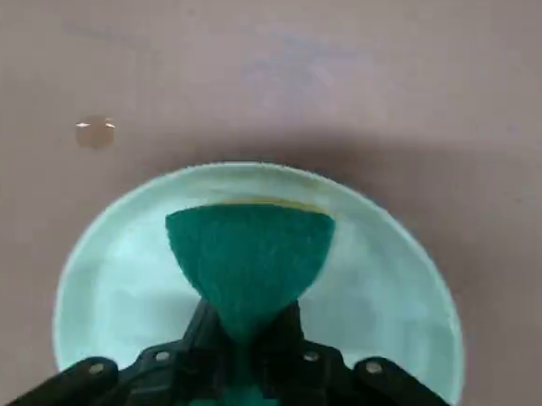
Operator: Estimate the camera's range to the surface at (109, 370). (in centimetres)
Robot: 9.4cm
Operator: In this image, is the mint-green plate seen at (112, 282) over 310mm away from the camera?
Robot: No
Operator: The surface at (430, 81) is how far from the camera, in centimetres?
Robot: 14.5cm
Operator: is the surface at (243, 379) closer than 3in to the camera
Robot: No
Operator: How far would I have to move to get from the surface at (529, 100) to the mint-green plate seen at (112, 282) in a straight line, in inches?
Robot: 7.9in
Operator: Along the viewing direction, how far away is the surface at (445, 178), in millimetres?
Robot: 153mm
